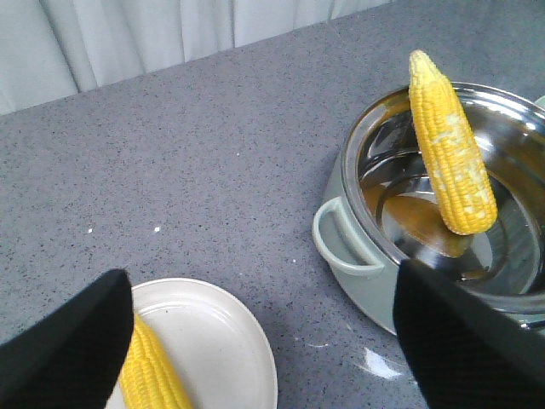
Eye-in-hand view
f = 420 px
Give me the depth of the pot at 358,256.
348mm.

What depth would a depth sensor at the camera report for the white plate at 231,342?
383mm.

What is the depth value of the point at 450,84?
390mm.

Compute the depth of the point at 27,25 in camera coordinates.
483mm.

